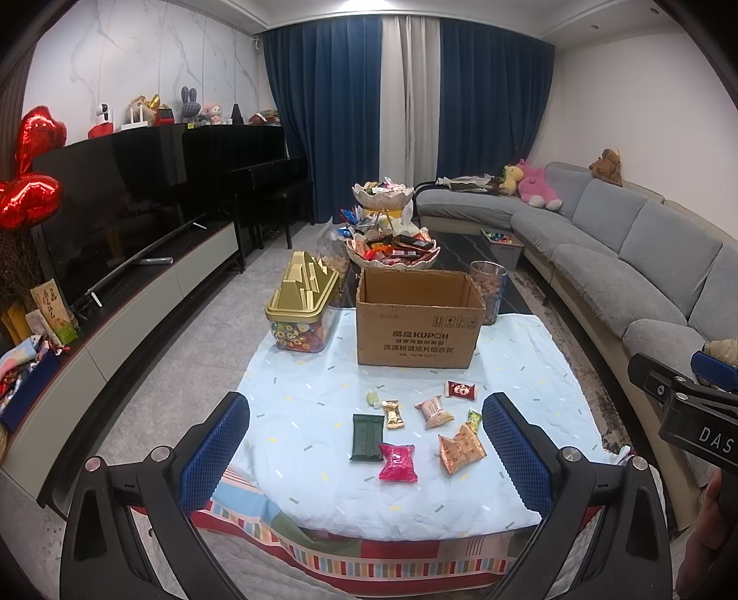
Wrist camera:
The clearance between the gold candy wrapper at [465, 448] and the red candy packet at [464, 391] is 8 cm.
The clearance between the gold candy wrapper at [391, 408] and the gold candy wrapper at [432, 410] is 3 cm.
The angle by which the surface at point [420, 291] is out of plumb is 2°.
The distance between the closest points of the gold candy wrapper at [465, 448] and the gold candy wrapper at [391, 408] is 7 cm.
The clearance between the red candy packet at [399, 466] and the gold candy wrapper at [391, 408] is 4 cm.
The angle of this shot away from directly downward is 59°.
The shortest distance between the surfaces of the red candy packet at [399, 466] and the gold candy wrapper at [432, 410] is 4 cm.
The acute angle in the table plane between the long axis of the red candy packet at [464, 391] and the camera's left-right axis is 21°.
